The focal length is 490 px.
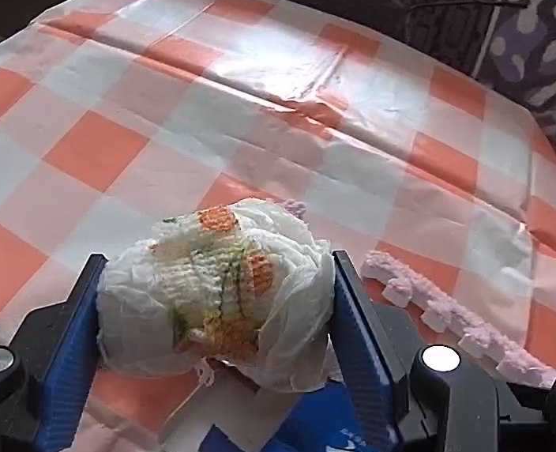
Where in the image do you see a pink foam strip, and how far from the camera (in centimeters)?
(456,319), 26.7 centimeters

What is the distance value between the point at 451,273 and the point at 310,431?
142mm

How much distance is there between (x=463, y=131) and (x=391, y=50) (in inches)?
4.45

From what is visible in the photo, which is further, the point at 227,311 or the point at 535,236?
the point at 535,236

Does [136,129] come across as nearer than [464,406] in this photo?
No

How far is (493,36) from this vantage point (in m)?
0.432

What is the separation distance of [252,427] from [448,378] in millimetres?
151

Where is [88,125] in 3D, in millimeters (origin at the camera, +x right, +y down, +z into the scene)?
(-136, -70, 324)

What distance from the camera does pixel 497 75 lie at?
44.7cm

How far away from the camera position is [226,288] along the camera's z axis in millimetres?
99

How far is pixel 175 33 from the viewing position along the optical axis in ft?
1.282

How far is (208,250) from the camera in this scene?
0.104 metres

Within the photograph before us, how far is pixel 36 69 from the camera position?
0.347m

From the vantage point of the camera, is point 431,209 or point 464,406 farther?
point 431,209

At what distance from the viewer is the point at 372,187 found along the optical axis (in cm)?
32.4

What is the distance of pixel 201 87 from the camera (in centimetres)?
35.1

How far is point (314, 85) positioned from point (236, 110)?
2.75 inches

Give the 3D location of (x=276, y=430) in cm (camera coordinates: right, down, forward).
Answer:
(0.1, 9.2, 20.5)
